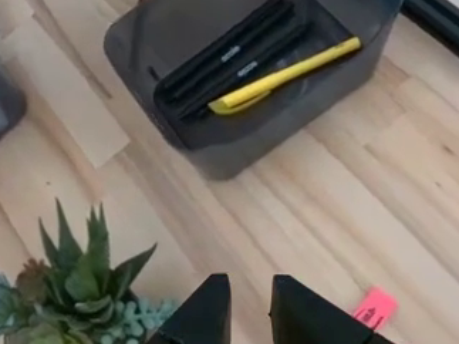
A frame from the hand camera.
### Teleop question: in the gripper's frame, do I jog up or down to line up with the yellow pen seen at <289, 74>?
up

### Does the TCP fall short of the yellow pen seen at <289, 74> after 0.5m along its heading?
nope

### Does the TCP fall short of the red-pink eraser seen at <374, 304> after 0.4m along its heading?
nope

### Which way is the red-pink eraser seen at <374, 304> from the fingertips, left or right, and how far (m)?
right by 0.11

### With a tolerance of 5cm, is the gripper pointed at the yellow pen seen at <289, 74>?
nope

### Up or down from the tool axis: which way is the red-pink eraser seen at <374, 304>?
down

